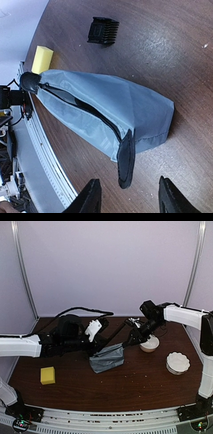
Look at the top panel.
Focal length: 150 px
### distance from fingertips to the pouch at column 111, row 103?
66 mm

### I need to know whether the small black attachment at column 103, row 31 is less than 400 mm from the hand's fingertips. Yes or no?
Yes

